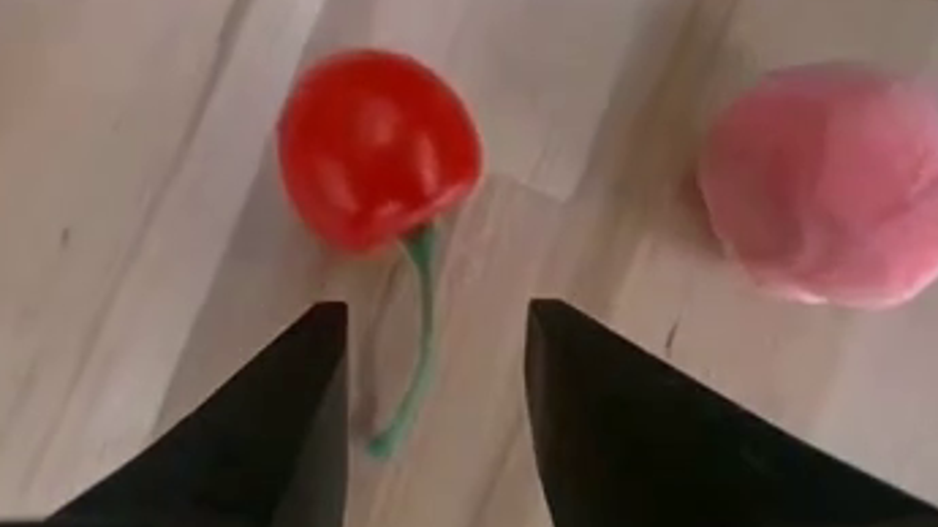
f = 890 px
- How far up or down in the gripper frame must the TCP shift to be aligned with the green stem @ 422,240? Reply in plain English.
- Move 6 mm up.
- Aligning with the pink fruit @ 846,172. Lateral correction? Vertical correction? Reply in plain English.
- Translate 45 mm to the right and 21 mm up.
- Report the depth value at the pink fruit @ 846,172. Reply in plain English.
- 102 mm.
